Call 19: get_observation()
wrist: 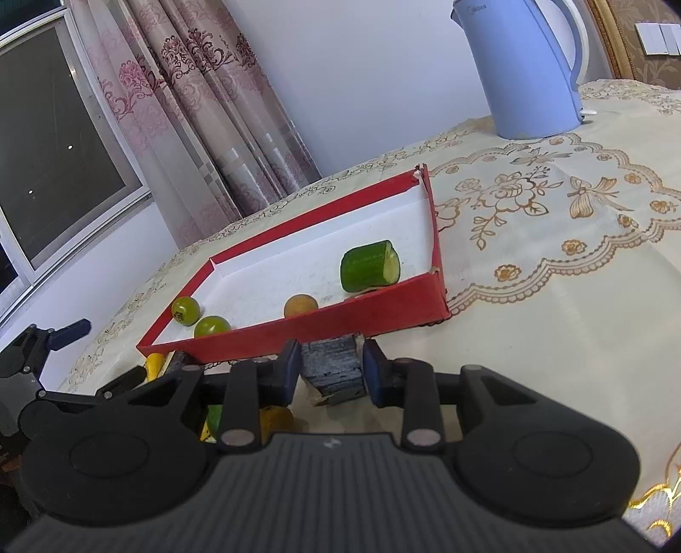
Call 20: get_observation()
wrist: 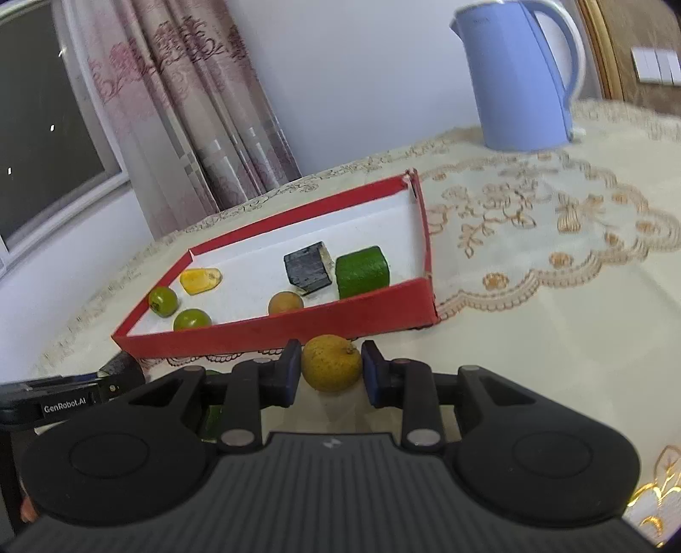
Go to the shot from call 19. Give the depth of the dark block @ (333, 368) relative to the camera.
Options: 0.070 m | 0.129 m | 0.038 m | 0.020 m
0.129 m
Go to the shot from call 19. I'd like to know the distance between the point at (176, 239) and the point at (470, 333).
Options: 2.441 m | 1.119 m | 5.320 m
1.119 m
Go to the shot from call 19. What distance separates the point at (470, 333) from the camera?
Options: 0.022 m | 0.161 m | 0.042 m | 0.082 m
0.161 m
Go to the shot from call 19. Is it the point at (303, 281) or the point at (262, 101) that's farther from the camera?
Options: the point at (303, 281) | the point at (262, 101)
the point at (262, 101)
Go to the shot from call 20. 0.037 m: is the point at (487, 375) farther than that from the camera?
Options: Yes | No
Yes
